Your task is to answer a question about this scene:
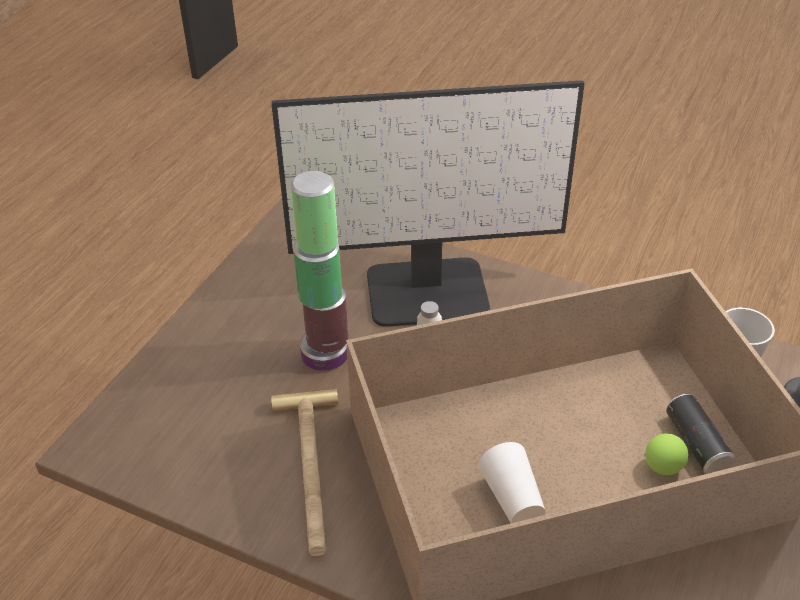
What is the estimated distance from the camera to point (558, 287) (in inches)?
75.00

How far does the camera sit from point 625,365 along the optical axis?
1.749 meters

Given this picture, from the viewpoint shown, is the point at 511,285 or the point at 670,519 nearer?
the point at 670,519

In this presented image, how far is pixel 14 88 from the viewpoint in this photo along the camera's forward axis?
12.974ft

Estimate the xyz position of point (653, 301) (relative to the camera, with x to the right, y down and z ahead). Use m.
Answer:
(0.432, 0.003, 1.701)

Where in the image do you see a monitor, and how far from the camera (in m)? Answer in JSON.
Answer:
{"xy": [434, 179], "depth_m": 1.715}

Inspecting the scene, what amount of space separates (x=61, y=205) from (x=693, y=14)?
2769mm

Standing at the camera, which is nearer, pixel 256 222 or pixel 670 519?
pixel 670 519

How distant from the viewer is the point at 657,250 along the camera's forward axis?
318.1 cm

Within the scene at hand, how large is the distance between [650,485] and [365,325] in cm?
58.4

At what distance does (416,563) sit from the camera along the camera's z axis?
1.328m

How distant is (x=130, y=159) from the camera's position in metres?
3.584

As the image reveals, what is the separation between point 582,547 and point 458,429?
0.328 meters

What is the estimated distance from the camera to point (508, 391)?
170.7 cm

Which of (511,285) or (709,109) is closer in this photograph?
(511,285)

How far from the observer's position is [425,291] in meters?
1.886

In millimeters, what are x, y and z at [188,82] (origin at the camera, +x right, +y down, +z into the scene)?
(-841, -865, 3974)

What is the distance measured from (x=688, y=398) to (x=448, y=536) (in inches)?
18.04
